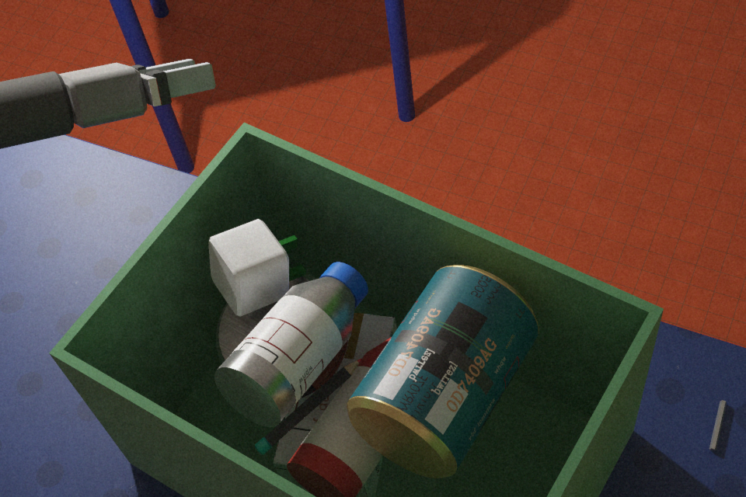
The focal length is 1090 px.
Query: Distance of the can at (444, 370) from the lens in m?
Result: 0.611 m.
Query: Find the distance between the spot at pixel (396, 183) and the camera. (in m)
Result: 1.755 m.
Query: Find the distance between the spot at pixel (318, 24) and the camera. (in m)
Result: 1.971 m.
Query: Range to the spot at pixel (363, 366) in m?
Result: 0.688 m.
